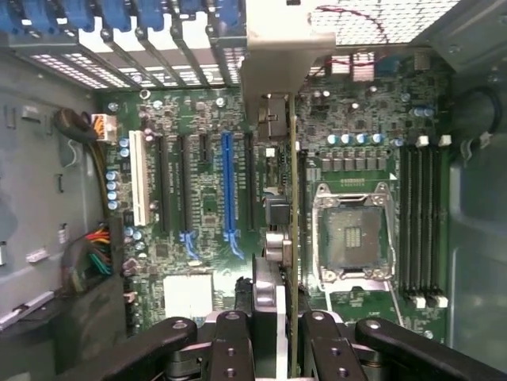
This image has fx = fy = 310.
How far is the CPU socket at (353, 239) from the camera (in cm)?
29.0
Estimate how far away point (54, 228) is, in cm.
22.9
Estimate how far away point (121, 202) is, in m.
0.294
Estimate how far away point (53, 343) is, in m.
0.186
